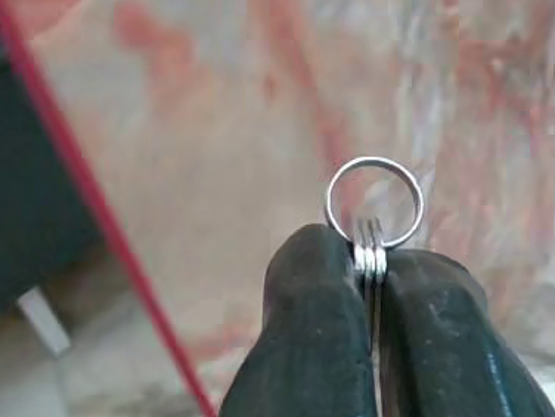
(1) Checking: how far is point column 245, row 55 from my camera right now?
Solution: I'd estimate 286mm.
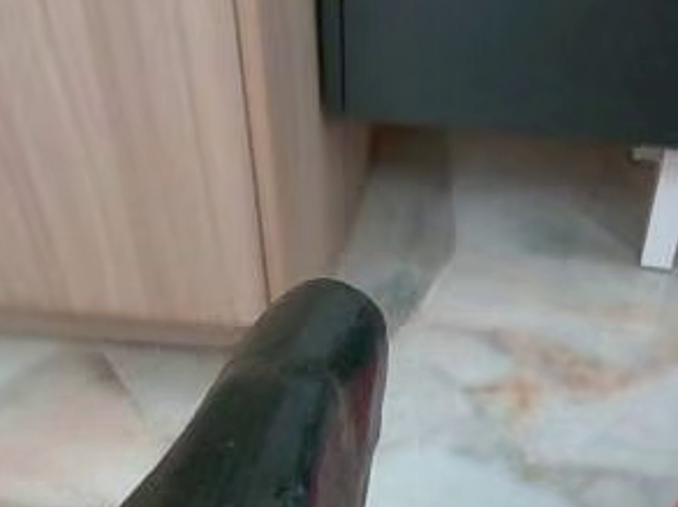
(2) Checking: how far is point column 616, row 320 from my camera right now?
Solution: I'd estimate 995mm.
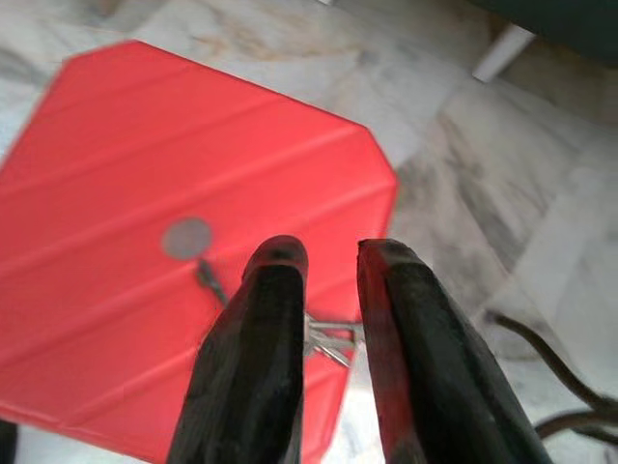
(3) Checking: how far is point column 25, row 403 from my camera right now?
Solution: I'd estimate 225mm.
